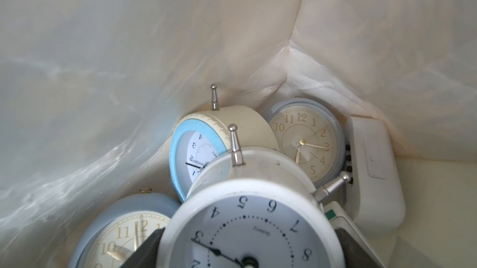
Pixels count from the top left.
Operator: To approach the white box-shaped clock @ column 374, row 172 from the side facing the blue-rimmed clock @ column 190, row 152, do I come in from the right or left, in the camera view?
Robot: left
Operator: If the white round alarm clock @ column 248, row 249 were slid straight toward the white box-shaped clock @ column 374, row 172, would it move right or left across the image?
Robot: right
Operator: A laser rangefinder at the camera fires one pulse that strikes both the white box-shaped clock @ column 374, row 172 and the white round alarm clock @ column 248, row 249. Does the reflection off the white box-shaped clock @ column 374, row 172 come back later?
Robot: yes
Operator: Sorting by position in the frame with the highest in the image listed first, which of the white round alarm clock @ column 248, row 249 or the blue-rimmed clock @ column 190, row 152 comes first?
Robot: the blue-rimmed clock
